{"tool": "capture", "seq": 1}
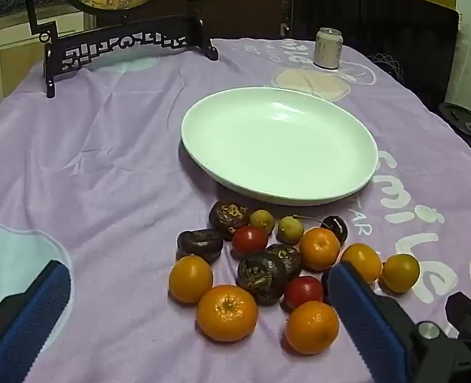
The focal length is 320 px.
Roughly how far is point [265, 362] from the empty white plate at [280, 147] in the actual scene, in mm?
281
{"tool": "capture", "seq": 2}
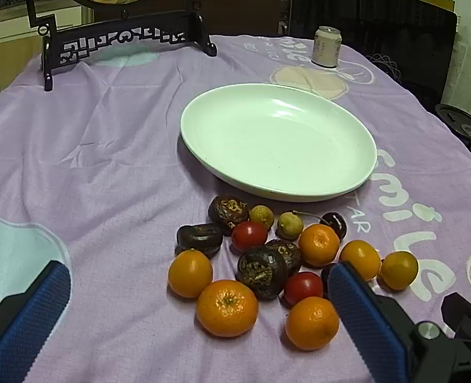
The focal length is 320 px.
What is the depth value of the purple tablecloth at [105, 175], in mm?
343
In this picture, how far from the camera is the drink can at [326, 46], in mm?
662
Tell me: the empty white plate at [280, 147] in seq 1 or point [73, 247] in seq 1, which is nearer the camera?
point [73, 247] in seq 1
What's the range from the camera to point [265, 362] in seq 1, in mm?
213
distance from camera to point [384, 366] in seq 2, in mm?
71
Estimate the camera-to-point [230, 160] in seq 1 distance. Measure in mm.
389
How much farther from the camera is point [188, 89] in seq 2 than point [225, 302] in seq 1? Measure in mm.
306
